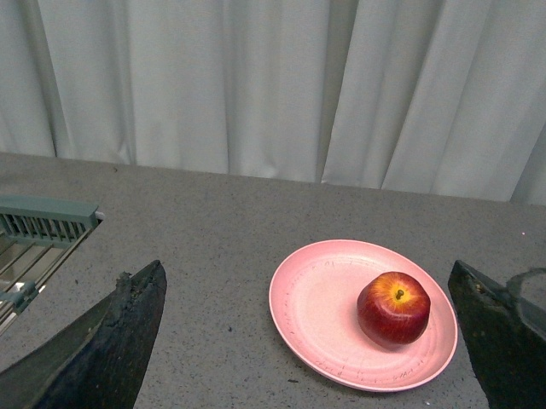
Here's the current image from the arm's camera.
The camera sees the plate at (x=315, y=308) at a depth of 44.1 cm.
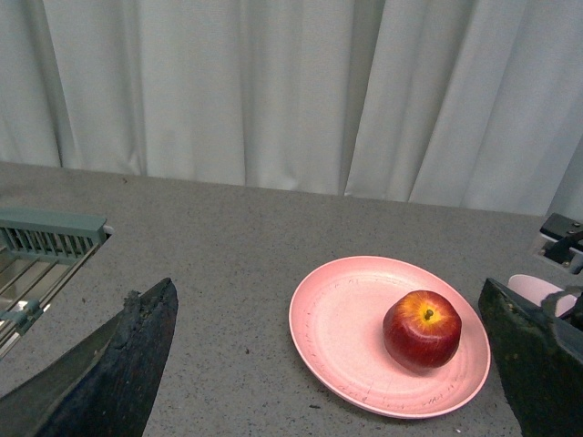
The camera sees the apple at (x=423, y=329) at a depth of 36.2 cm.
